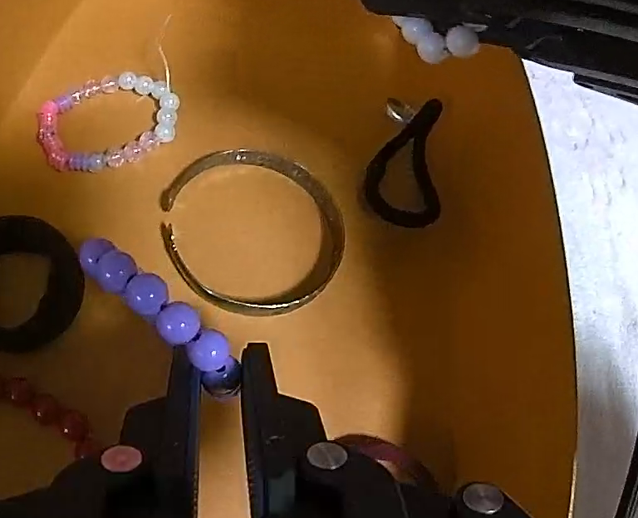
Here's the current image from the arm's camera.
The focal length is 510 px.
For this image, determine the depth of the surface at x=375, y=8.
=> 5.7 in
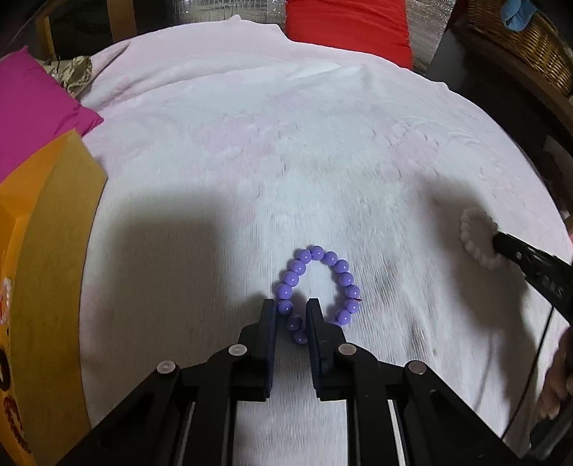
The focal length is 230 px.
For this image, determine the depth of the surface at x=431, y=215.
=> 6.5 in
